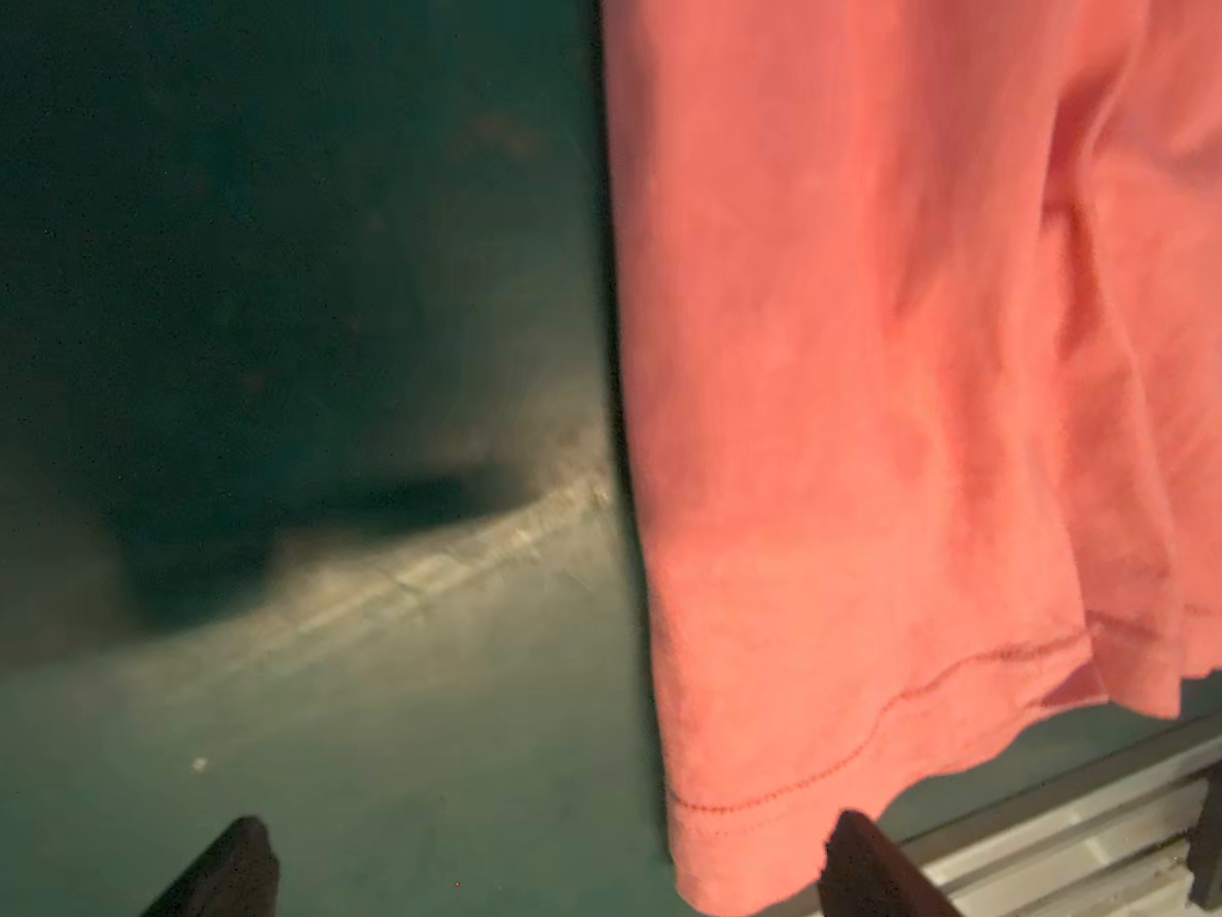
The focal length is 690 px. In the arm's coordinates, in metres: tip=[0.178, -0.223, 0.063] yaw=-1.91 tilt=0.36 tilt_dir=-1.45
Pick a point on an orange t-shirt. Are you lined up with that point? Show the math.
Orange t-shirt: pixel (1022, 32)
Where the gripper would land: (458, 599)
Offset right in the image ≈ 0.092 m
Offset up in the image ≈ 0.099 m
Image right, in the arm's axes = (cos(yaw), sin(yaw)) = (cos(-1.91), sin(-1.91)) = (-0.333, -0.943)
Image up, in the arm's axes = (-sin(yaw), cos(yaw)) = (0.943, -0.333)
Move = offset right · image right + offset up · image up = 0.092 · (-0.333, -0.943) + 0.099 · (0.943, -0.333) = (0.063, -0.120) m
Target = tip + move = (0.178, -0.223) + (0.063, -0.120) = (0.241, -0.343) m
Length of the move = √(0.063² + (-0.120)²) = 0.136 m
Lined up (within 0.02 m)? 0.136 ≥ 0.02, so no
